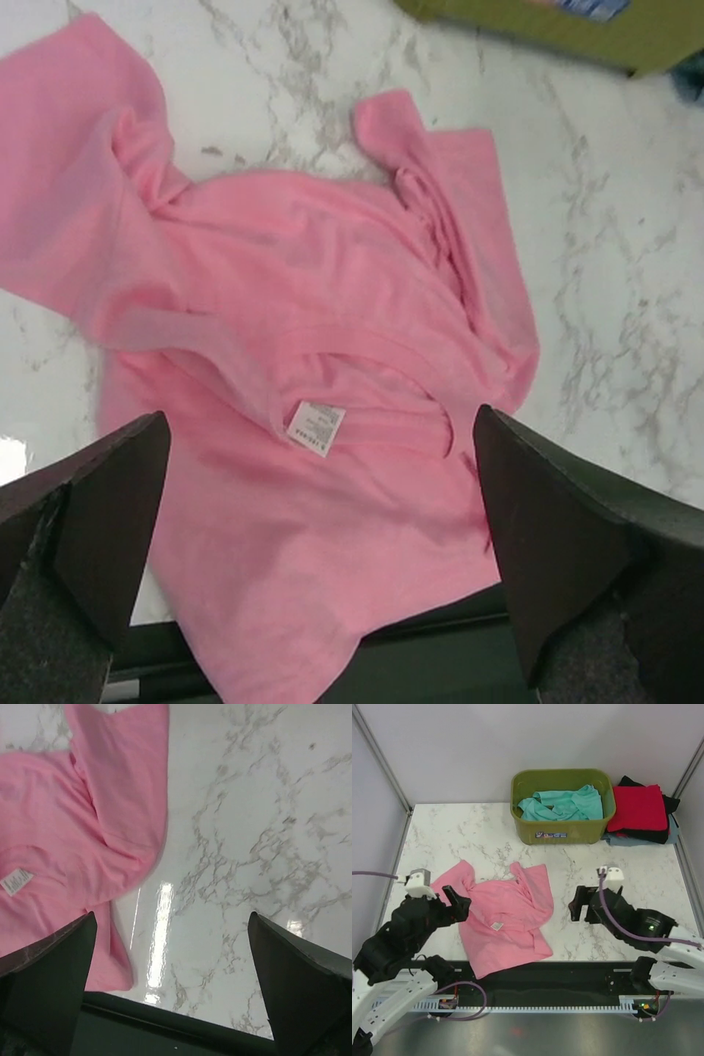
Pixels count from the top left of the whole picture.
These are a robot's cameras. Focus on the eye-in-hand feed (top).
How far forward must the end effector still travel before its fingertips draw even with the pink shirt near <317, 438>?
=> Roughly 0.118 meters ahead of the tips.
